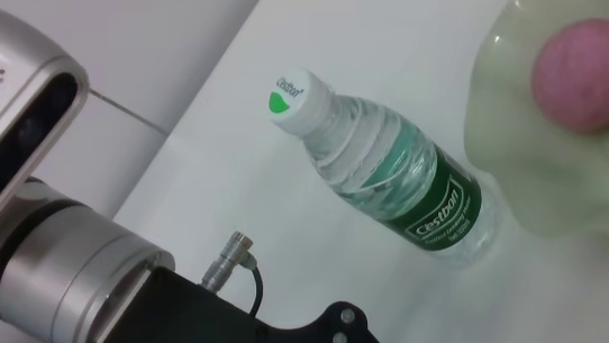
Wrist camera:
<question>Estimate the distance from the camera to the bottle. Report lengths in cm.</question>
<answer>37.2 centimeters.</answer>
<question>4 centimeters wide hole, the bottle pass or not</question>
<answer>No.</answer>
